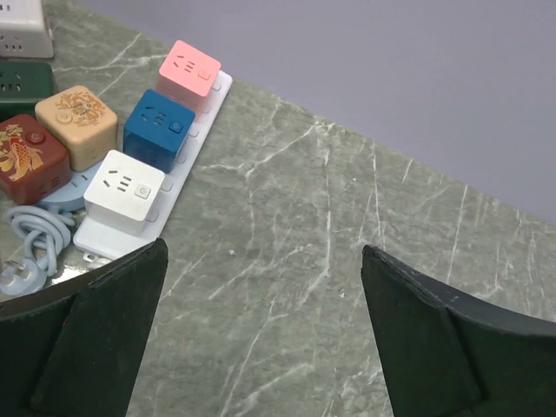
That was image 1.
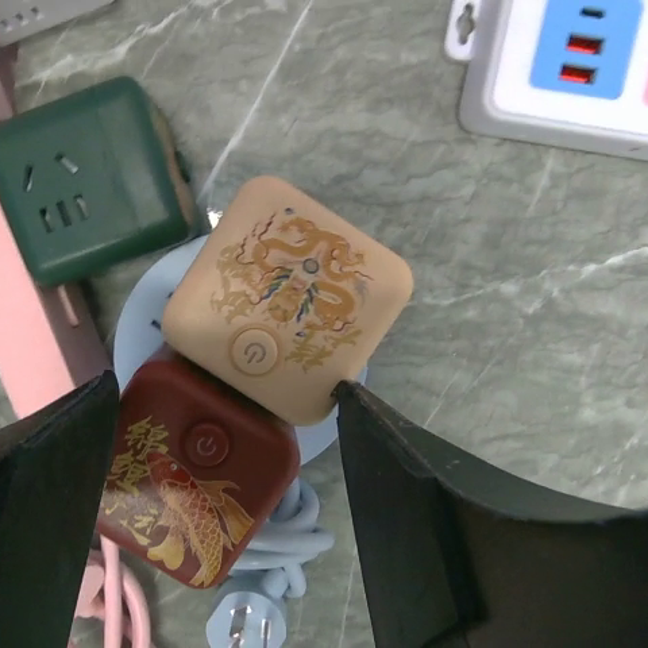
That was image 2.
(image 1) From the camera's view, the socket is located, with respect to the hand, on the left.
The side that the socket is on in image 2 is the right.
